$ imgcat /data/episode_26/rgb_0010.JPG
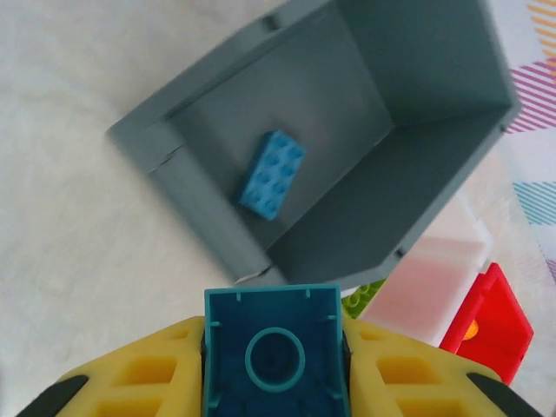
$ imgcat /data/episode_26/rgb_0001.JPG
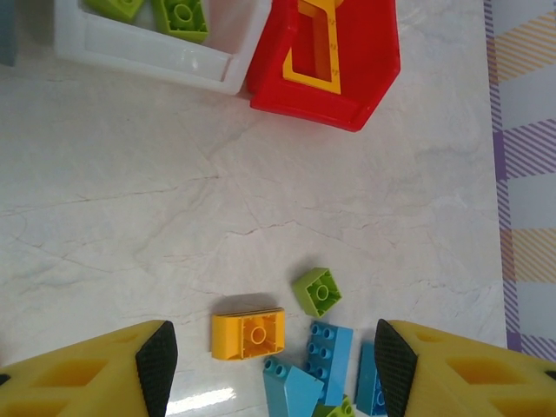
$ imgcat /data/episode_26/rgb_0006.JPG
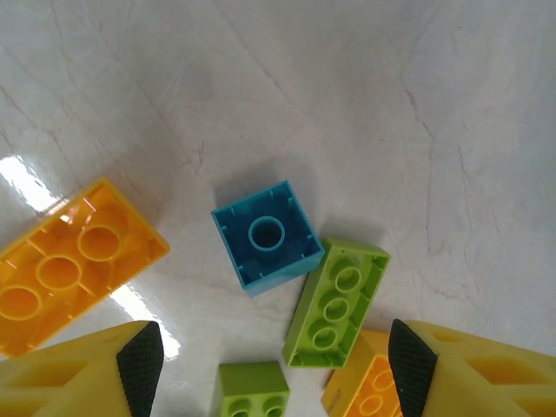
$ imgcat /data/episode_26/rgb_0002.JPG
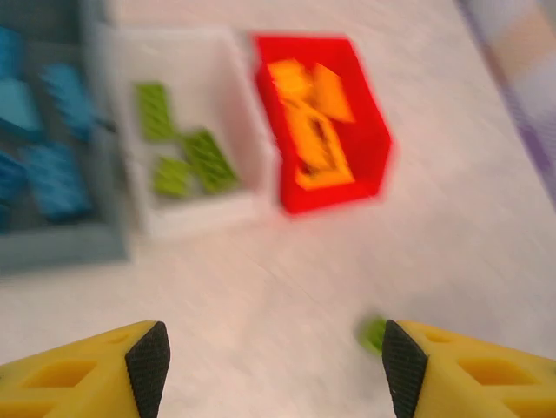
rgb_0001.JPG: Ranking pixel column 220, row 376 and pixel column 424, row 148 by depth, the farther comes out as pixel column 424, row 148.
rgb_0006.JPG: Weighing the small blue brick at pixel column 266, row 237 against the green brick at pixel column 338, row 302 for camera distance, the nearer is the small blue brick.
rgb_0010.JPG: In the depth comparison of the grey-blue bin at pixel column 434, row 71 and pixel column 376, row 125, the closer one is the grey-blue bin at pixel column 434, row 71.
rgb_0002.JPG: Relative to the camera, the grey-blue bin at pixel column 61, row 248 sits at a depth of 24.3 cm.
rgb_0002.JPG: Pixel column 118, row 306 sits 29.3 cm from the camera.
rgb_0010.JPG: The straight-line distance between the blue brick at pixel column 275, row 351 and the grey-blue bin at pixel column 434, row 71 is 28.5 cm.
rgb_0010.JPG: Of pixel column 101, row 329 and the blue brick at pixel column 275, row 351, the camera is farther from pixel column 101, row 329.
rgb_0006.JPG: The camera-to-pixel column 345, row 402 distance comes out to 16.7 cm.
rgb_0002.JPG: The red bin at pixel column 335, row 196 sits 35.2 cm from the camera.
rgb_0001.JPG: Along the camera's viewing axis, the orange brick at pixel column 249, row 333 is 25.8 cm out.
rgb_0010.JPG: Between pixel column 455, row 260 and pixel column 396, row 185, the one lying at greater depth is pixel column 455, row 260.
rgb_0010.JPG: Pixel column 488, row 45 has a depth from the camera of 24.2 cm.
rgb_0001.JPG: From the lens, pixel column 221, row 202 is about 27.7 cm away.
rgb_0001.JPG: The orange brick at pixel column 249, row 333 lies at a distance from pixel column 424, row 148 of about 33.0 cm.
